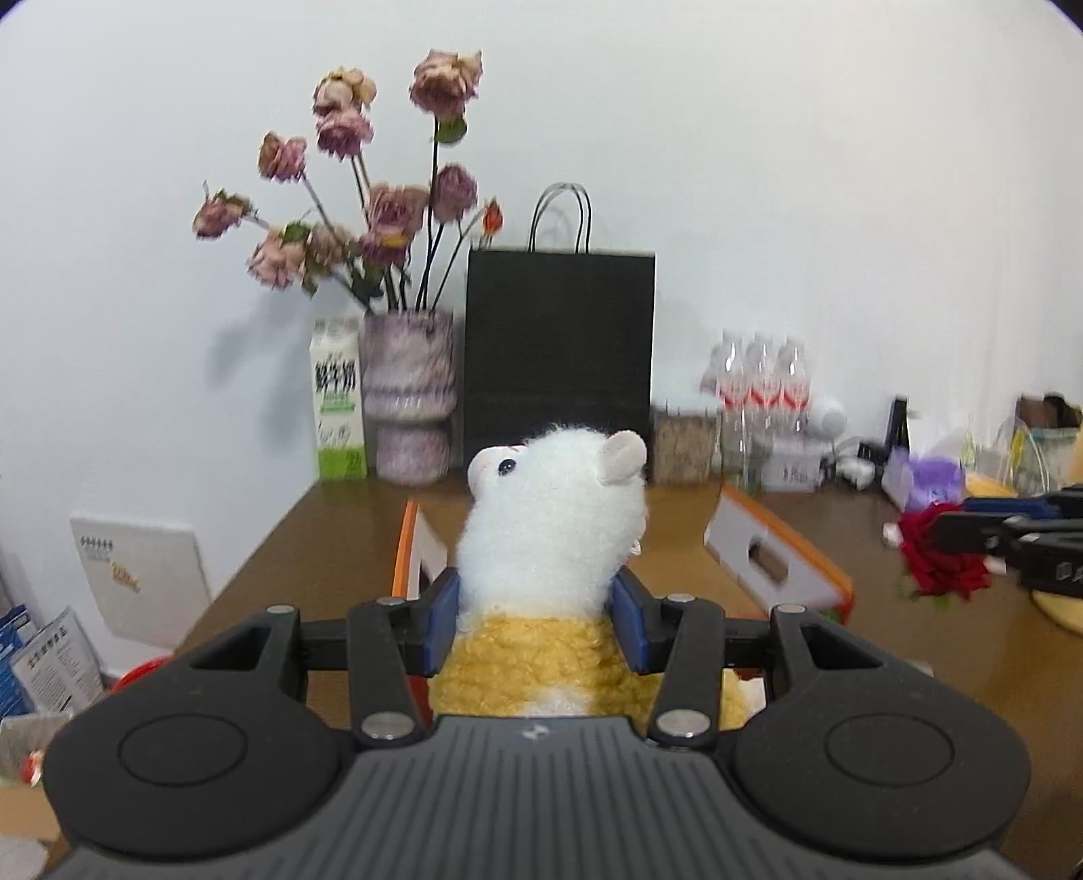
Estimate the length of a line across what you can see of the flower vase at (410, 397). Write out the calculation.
True size ≈ 13.0 cm
Opposite edges: (363, 400), (455, 396)
Apparent size = √((455 − 363)² + (400 − 396)²) = 92 px
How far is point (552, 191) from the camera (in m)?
0.692
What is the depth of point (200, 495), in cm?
81.2
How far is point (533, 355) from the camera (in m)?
0.667
